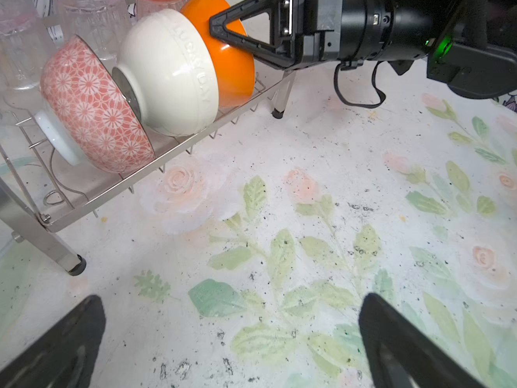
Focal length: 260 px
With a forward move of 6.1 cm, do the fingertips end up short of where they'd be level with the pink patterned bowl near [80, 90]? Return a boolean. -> true
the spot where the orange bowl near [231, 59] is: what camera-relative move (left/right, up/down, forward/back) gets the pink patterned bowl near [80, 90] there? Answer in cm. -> 10.3 cm right, 4.5 cm up, 7.1 cm forward
